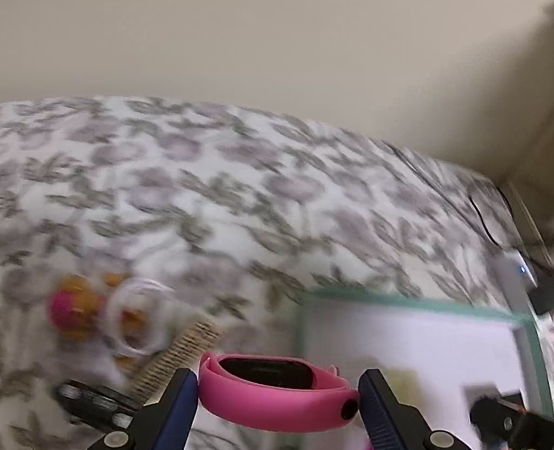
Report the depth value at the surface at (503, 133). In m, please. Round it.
0.51 metres or so.
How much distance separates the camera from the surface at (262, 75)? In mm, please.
The camera is 461 millimetres from the surface at (262, 75).
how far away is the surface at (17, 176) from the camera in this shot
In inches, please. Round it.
It's about 12 inches away.
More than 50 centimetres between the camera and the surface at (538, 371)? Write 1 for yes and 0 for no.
0
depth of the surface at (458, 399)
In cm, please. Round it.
It's roughly 24 centimetres from the lens.
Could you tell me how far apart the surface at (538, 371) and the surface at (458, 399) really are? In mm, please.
Best guess: 131 millimetres.
